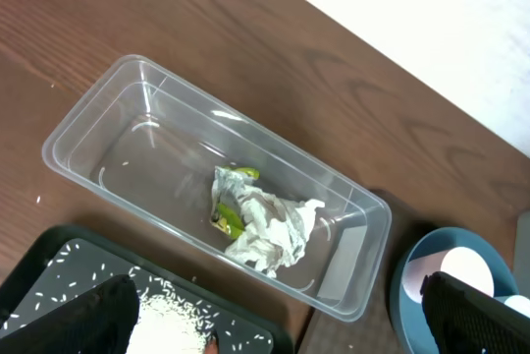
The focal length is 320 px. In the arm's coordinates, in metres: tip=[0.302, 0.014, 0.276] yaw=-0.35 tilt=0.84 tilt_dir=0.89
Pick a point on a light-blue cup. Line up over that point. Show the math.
Light-blue cup: pixel (449, 237)
Where the gripper would land: (186, 285)
Gap right in the picture ≈ 0.343 m
Gap up in the picture ≈ 0.067 m
Picture right, in the arm's axes = (cos(yaw), sin(yaw)) = (cos(-0.35), sin(-0.35)) = (0.939, -0.343)
Picture up, in the arm's axes = (-sin(yaw), cos(yaw)) = (0.343, 0.939)
Move = gap right × picture right + gap up × picture up = 0.343 × (0.939, -0.343) + 0.067 × (0.343, 0.939) = (0.345, -0.055) m
Goal = tip + move = (0.302, 0.014) + (0.345, -0.055) = (0.647, -0.041) m
Distance to move = √(0.345² + (-0.055)²) = 0.349 m
Already lined up (within 0.02 m)? 0.349 ≥ 0.02, so no
